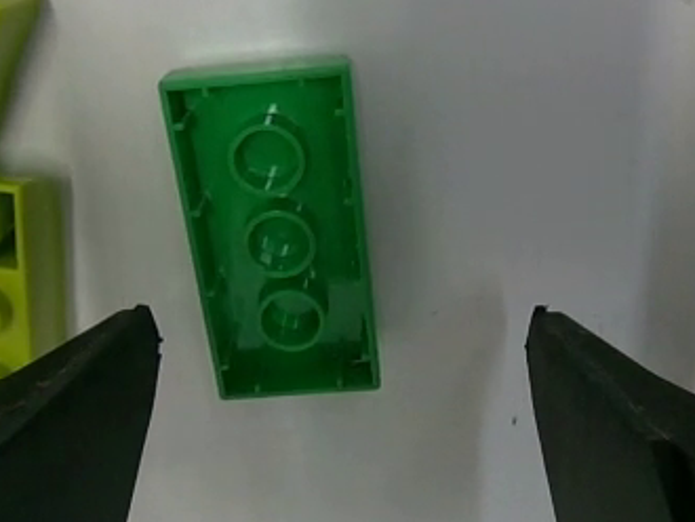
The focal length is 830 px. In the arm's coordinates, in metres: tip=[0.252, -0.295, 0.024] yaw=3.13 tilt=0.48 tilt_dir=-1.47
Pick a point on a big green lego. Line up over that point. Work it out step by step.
Big green lego: pixel (264, 133)
Spot straight below the gripper: (343, 305)
Error right in the picture ≈ -0.012 m
Error up in the picture ≈ 0.034 m
Picture right, in the arm's axes = (cos(yaw), sin(yaw)) = (cos(3.13), sin(3.13)) = (-1.000, 0.012)
Picture up, in the arm's axes = (-sin(yaw), cos(yaw)) = (-0.012, -1.000)
Move = error right * picture right + error up * picture up = -0.012 * (-1.000, 0.012) + 0.034 * (-0.012, -1.000) = (0.012, -0.034) m
Goal = tip + move = (0.252, -0.295) + (0.012, -0.034) = (0.264, -0.329) m
Distance to move = sqrt(0.012^2 + (-0.034)^2) = 0.036 m
Lined up already (within 0.02 m)? 0.036 >= 0.02, so no
